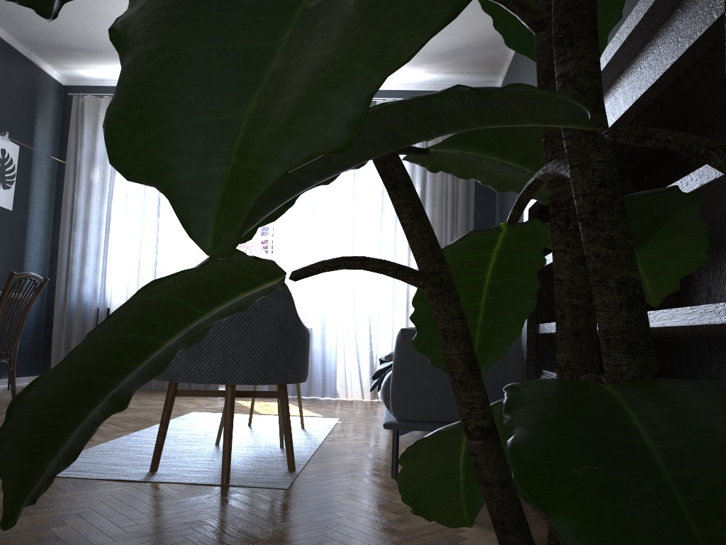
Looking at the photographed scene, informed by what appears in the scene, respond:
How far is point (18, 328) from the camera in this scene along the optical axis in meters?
3.32

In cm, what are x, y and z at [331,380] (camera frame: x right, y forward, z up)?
(-28, 561, -87)

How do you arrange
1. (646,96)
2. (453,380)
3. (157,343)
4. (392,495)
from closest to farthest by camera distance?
1. (157,343)
2. (453,380)
3. (646,96)
4. (392,495)

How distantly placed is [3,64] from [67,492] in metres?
4.62

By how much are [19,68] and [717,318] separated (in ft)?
20.1

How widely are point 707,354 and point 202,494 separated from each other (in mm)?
1616

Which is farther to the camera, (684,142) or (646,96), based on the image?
(646,96)

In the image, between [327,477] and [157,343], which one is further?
[327,477]

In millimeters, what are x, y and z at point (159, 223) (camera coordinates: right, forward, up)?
(-1903, 5890, 556)

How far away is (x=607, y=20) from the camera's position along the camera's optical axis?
509 mm

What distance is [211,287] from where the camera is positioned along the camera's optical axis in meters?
0.29

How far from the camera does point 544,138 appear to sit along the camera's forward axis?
299mm

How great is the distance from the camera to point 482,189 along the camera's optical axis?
5939mm

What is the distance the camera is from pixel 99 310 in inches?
230

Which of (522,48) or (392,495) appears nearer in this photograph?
(522,48)

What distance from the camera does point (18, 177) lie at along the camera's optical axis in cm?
558

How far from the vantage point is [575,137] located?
24 centimetres

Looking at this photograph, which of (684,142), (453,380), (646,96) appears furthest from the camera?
(646,96)

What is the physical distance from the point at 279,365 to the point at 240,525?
0.71 meters

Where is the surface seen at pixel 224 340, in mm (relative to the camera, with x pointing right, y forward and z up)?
(-504, 2287, -212)

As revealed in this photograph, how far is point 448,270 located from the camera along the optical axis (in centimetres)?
32

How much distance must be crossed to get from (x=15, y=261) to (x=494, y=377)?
4836 millimetres

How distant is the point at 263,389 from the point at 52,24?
3.56m
